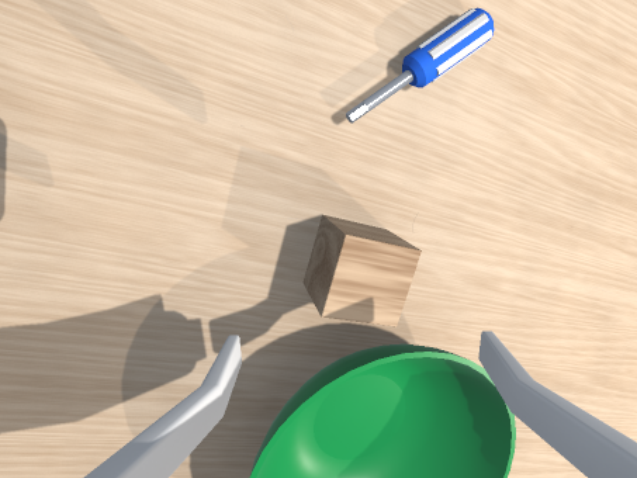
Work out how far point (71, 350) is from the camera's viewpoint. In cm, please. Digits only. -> 18.5
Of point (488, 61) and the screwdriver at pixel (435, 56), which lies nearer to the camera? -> screwdriver at pixel (435, 56)
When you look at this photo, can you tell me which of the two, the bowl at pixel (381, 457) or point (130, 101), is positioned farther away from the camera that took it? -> bowl at pixel (381, 457)
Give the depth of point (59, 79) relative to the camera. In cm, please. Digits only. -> 15.0
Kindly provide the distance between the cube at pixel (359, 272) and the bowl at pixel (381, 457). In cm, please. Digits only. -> 15.7
